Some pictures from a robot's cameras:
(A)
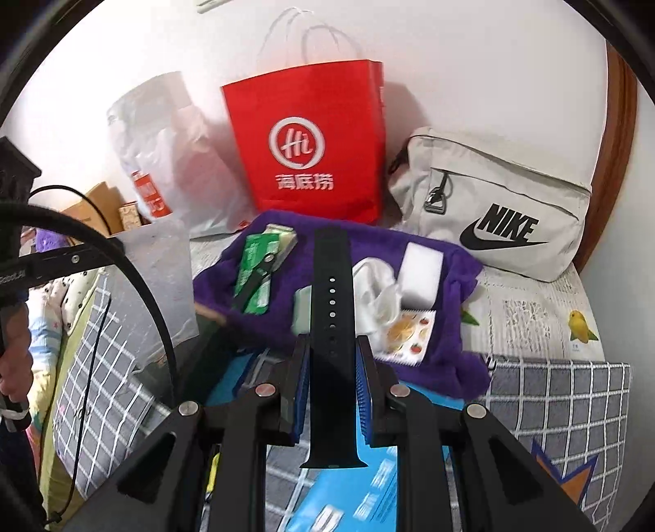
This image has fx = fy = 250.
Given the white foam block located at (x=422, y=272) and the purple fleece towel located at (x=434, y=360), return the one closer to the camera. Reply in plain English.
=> From the camera's viewpoint, the closer of the white foam block located at (x=422, y=272) and the purple fleece towel located at (x=434, y=360) is the purple fleece towel.
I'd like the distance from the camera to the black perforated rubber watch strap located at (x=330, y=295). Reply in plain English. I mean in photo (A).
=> The distance from the camera to the black perforated rubber watch strap located at (x=330, y=295) is 120 mm.
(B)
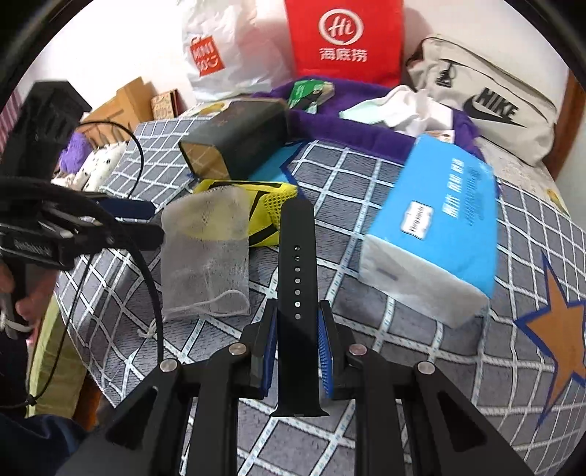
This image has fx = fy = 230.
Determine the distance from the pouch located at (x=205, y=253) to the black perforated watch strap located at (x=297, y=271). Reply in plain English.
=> The estimated distance from the black perforated watch strap located at (x=297, y=271) to the pouch located at (x=205, y=253) is 91 mm.
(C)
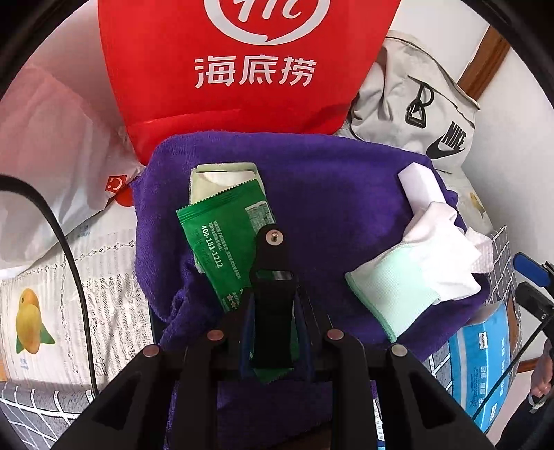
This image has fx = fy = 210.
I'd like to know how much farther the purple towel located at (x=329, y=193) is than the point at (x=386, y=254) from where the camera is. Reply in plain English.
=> Relative to the camera, the purple towel located at (x=329, y=193) is deeper than the point at (x=386, y=254) by 45 mm.
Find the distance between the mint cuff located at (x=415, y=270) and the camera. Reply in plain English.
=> Measured from the camera, the mint cuff located at (x=415, y=270) is 143 mm away.
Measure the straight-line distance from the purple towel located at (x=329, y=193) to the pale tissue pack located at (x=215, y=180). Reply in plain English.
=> The distance separating the purple towel located at (x=329, y=193) and the pale tissue pack located at (x=215, y=180) is roughly 106 mm.
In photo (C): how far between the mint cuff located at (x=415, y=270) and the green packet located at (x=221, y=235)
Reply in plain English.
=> The segment joining the mint cuff located at (x=415, y=270) and the green packet located at (x=221, y=235) has a length of 149 mm.
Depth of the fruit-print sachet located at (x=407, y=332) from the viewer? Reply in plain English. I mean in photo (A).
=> The camera sees the fruit-print sachet located at (x=407, y=332) at a depth of 256 mm.
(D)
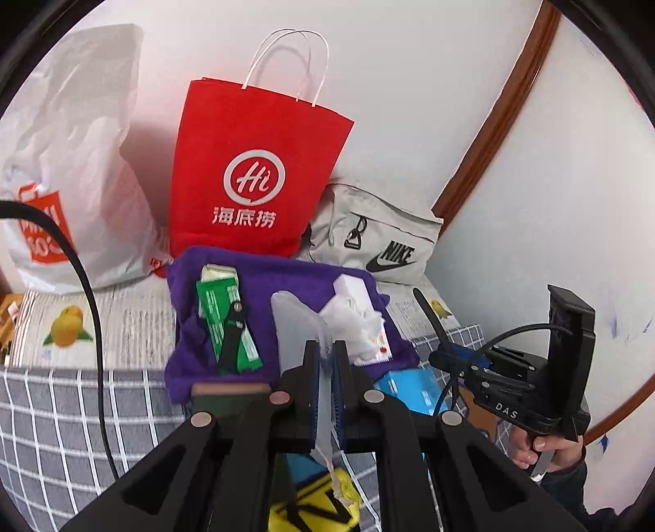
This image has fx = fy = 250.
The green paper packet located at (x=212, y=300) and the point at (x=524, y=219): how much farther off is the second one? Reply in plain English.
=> How much farther the point at (x=524, y=219) is than the green paper packet located at (x=212, y=300) from the camera: 217 mm.
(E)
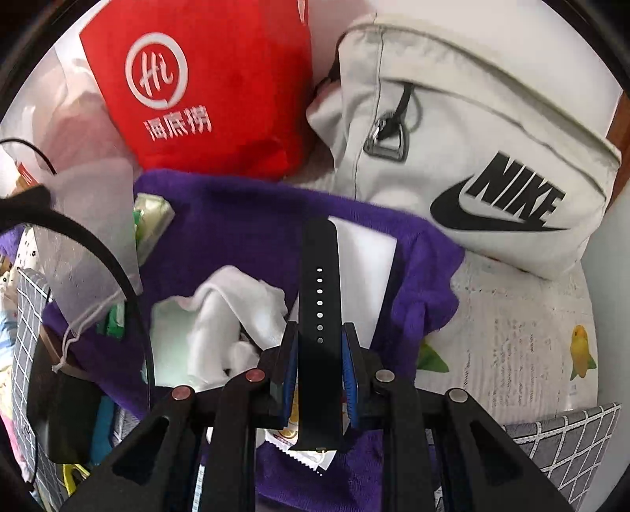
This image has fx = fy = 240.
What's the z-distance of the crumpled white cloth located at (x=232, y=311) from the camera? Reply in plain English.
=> The crumpled white cloth located at (x=232, y=311) lies at roughly 119 mm from the camera.
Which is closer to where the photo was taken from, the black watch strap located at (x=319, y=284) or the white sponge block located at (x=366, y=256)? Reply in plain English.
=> Of the black watch strap located at (x=319, y=284) and the white sponge block located at (x=366, y=256), the camera is closer to the black watch strap.
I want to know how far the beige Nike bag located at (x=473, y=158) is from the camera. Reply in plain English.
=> The estimated depth of the beige Nike bag located at (x=473, y=158) from the camera is 130 mm.
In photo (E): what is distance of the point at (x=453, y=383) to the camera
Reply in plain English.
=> The photo places the point at (x=453, y=383) at a depth of 144 mm.
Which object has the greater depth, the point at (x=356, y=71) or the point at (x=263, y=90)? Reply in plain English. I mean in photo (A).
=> In terms of distance to the camera, between the point at (x=356, y=71) and the point at (x=263, y=90) the larger belongs to the point at (x=263, y=90).
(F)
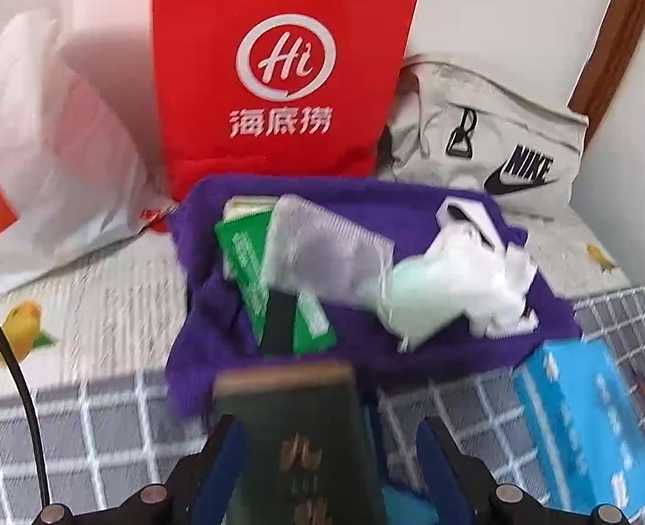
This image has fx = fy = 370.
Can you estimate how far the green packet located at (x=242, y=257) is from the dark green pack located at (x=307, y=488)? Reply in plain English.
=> The distance separating the dark green pack located at (x=307, y=488) and the green packet located at (x=242, y=257) is roughly 180 mm.
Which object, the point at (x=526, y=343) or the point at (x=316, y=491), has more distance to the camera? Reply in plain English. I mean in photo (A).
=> Of the point at (x=526, y=343) and the point at (x=316, y=491), the camera is farther from the point at (x=526, y=343).
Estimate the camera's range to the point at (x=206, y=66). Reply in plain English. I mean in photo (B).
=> From the lens, the point at (x=206, y=66) is about 338 mm away.
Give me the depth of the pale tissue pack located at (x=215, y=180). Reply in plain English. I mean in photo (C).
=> The camera sees the pale tissue pack located at (x=215, y=180) at a depth of 138 mm.
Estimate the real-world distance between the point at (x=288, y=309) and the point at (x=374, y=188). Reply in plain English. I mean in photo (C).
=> The point at (x=374, y=188) lies at a distance from the point at (x=288, y=309) of about 168 mm.
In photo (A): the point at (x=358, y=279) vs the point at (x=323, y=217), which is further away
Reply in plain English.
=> Checking the point at (x=358, y=279) against the point at (x=323, y=217), the farther from the camera turns out to be the point at (x=323, y=217).
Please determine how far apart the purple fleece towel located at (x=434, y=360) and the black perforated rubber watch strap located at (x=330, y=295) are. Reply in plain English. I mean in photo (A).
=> The purple fleece towel located at (x=434, y=360) and the black perforated rubber watch strap located at (x=330, y=295) are 167 mm apart.
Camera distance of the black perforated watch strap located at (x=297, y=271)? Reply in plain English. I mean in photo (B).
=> The depth at the black perforated watch strap located at (x=297, y=271) is 118 mm.
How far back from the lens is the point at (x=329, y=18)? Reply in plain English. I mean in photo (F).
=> The distance from the camera to the point at (x=329, y=18) comes out to 262 mm.
